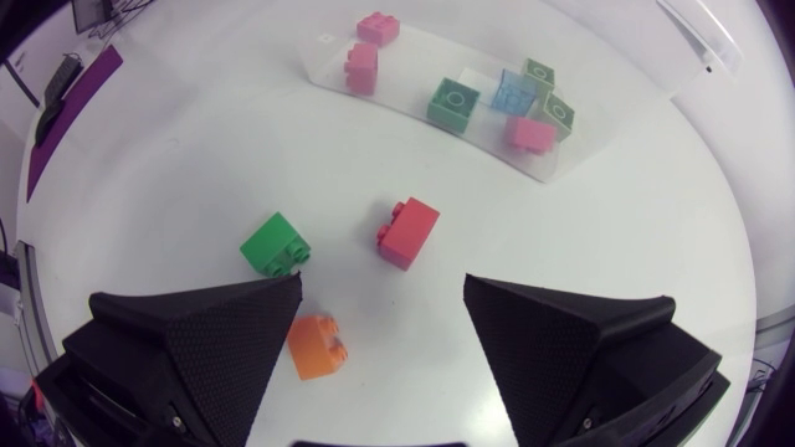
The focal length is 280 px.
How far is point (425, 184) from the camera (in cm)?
19.3
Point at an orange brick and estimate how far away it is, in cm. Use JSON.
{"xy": [316, 345], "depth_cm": 12.3}
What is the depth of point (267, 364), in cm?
7.5
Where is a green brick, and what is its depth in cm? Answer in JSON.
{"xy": [276, 243], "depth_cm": 14.3}
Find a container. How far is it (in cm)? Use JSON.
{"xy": [422, 56], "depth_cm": 15.0}
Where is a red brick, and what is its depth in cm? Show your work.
Pixel: (408, 232)
Opposite edges: (389, 222), (424, 243)
Size in pixels = √((424 − 389)² + (243 − 222)²) = 41 px
Real size ≈ 2.1 cm
Distance from the camera = focal length × real size / size in pixels = 280 × 2.1 / 41 = 14.3 cm
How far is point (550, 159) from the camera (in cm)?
16.8
